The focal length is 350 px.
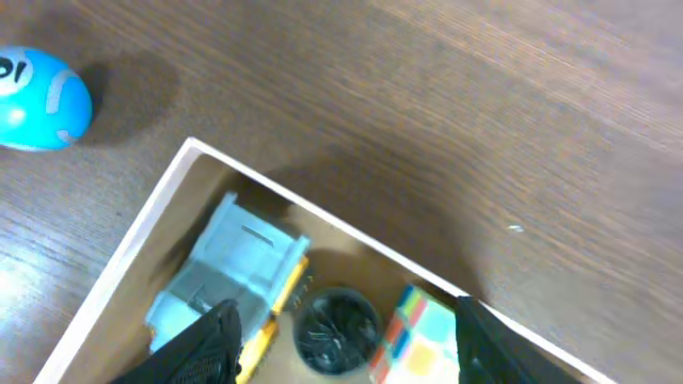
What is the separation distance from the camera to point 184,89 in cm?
24.4

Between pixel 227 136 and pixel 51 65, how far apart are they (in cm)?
10.5

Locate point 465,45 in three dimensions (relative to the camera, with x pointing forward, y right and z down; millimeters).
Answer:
(248, 92, -105)

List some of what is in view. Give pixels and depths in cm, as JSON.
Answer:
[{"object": "truck", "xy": [231, 271], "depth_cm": 16.4}]

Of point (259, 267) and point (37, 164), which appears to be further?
point (37, 164)

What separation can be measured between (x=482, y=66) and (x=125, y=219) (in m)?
0.271

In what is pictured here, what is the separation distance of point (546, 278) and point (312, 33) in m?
0.236

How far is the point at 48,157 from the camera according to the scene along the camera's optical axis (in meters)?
0.238

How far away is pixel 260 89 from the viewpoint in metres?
0.244

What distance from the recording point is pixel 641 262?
9.16 inches

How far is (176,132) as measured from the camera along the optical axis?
241mm

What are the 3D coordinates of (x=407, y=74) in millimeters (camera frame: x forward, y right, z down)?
(246, 49, -83)

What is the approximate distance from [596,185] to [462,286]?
0.118 meters

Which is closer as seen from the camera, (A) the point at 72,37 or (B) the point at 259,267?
(B) the point at 259,267

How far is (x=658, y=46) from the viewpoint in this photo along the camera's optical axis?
25.0 cm

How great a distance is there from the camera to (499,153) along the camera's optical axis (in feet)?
0.786

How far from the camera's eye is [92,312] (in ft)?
0.434
